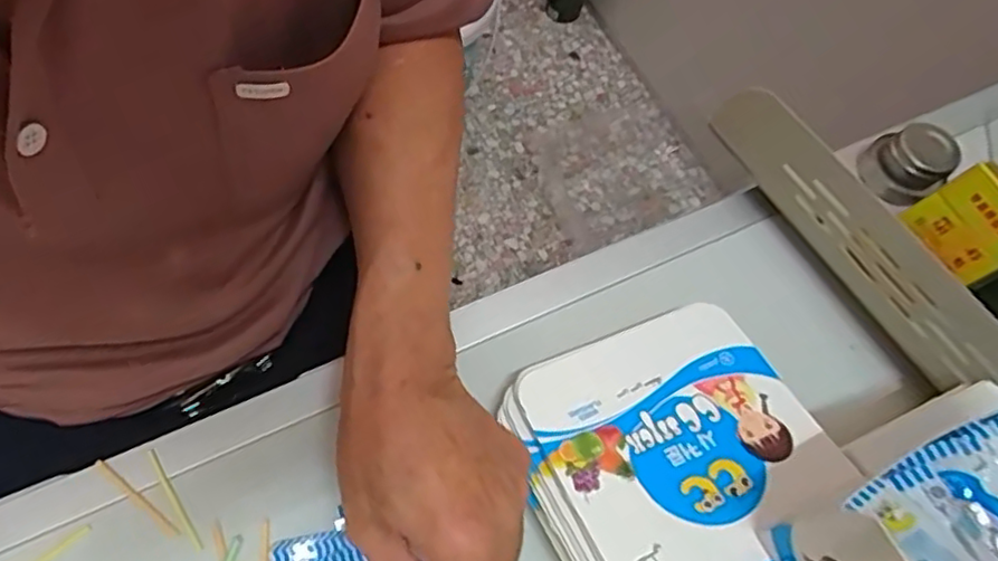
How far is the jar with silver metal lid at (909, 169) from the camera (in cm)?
47.1
